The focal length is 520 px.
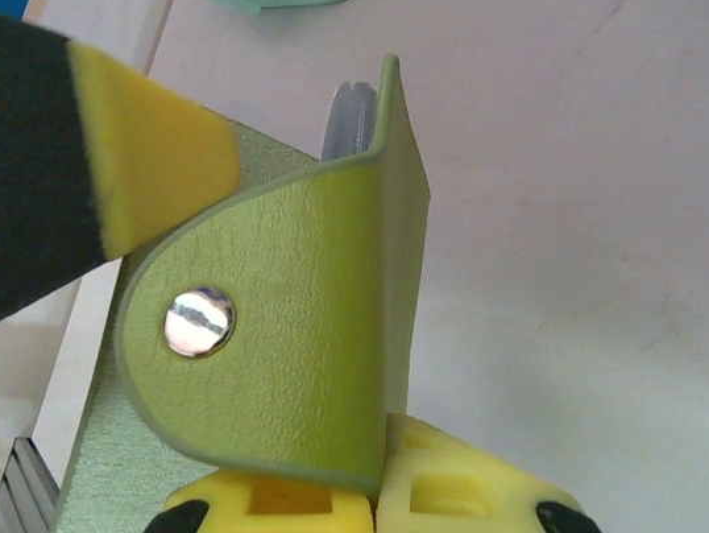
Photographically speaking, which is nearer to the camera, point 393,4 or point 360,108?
point 360,108

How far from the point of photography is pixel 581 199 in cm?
17.9

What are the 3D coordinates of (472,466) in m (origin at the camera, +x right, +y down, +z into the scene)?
(0.017, 0.028, 0.073)

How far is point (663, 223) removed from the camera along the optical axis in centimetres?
15.8

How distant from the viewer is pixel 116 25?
63.1cm

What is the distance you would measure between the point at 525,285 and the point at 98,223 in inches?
5.79

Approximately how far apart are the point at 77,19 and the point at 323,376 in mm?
693

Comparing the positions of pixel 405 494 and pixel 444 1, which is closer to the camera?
pixel 405 494

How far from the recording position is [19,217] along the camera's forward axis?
0.078 meters

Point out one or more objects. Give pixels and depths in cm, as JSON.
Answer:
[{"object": "small olive-green folding card holder", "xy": [287, 325], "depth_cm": 7.0}]

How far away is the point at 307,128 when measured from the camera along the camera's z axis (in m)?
0.322

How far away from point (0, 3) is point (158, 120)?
63.2 cm

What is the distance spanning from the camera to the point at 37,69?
0.255 ft

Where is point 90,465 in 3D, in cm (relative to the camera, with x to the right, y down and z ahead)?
(-5.0, 3.7, 9.8)

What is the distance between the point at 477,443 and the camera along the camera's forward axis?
0.185 m

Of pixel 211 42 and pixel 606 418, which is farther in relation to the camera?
pixel 211 42

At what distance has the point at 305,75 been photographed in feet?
1.123

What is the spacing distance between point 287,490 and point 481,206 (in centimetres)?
16.0
